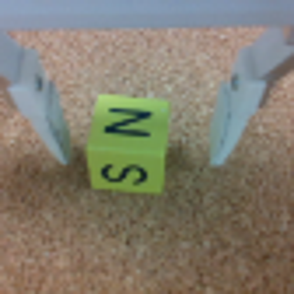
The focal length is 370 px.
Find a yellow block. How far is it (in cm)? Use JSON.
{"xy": [127, 148], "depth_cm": 15.9}
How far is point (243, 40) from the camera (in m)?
0.268
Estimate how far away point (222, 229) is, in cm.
17.5
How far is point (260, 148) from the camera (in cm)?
20.6
